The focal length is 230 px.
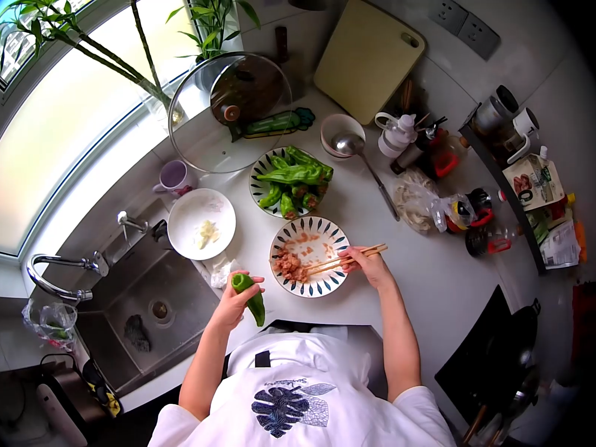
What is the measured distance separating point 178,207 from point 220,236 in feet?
0.495

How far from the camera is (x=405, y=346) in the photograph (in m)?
0.378

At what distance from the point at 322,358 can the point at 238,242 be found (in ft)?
1.246

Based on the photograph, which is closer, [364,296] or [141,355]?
[364,296]

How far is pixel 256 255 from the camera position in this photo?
61.8cm

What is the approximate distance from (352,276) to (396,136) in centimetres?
38.5

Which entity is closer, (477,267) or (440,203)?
(440,203)

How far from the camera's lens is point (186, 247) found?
0.582 m

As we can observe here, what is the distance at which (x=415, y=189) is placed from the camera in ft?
1.927

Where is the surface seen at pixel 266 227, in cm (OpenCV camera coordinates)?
(-8.5, 1.0, 62.3)

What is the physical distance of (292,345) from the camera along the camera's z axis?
1.369 feet

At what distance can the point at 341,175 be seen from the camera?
0.688m

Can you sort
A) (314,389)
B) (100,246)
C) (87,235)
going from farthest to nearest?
(100,246)
(87,235)
(314,389)

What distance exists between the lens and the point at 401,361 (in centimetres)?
36.3

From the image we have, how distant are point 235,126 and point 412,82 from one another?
55.4 cm

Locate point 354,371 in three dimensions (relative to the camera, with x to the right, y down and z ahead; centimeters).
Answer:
(12.6, 30.8, 39.9)

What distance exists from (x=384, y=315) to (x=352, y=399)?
0.828 feet

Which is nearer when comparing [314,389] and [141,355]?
[314,389]

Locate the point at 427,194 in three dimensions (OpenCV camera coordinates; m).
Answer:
(0.369, -0.079, 0.571)

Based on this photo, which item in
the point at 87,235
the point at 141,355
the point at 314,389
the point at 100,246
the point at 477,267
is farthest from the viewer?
the point at 141,355

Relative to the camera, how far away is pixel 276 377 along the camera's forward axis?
0.965ft

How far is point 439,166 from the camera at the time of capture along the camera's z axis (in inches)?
22.85

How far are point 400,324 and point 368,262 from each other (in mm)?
155
